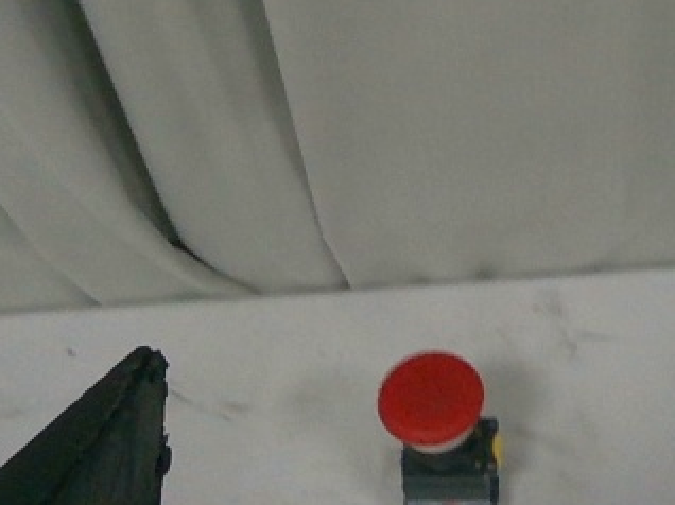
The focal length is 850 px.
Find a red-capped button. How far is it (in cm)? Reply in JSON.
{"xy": [434, 389], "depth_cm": 29.4}
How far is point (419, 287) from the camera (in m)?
0.429
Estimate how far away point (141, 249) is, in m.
0.396
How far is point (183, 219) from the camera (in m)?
0.383
